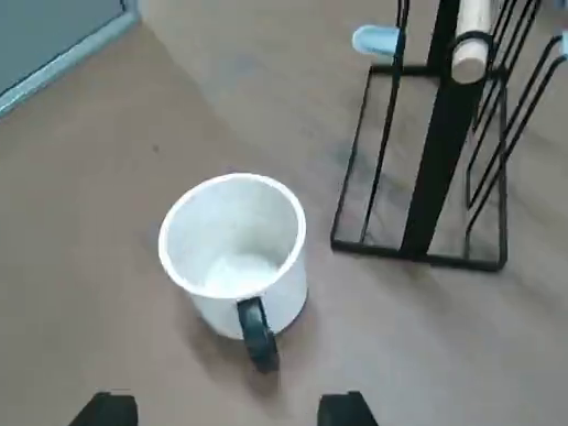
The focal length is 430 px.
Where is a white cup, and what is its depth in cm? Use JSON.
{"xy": [233, 233], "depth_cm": 34.0}
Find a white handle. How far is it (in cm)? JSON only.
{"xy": [470, 54], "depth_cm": 18.3}
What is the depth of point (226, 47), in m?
0.52
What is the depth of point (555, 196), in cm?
34.5
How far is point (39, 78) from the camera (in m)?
0.53
